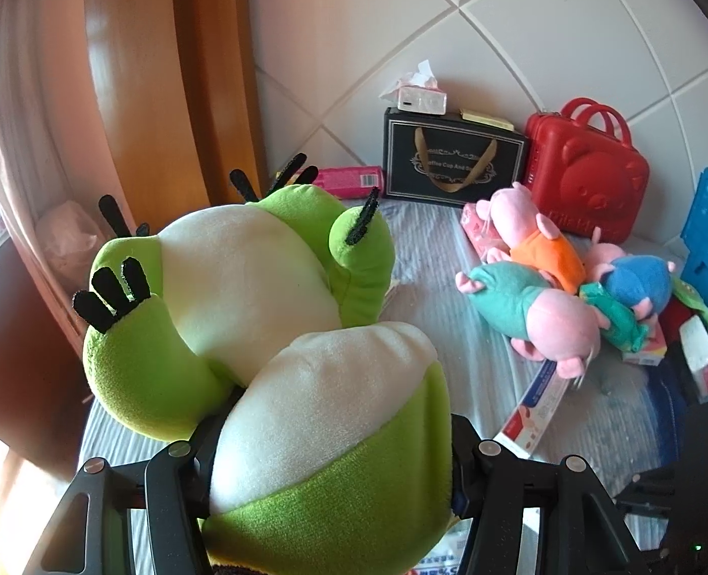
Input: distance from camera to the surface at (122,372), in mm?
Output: About 71 mm.
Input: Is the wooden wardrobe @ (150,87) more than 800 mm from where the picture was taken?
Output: No.
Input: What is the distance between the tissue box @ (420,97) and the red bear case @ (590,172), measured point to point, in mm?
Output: About 350 mm.
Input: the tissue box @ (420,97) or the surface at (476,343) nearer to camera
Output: The surface at (476,343).
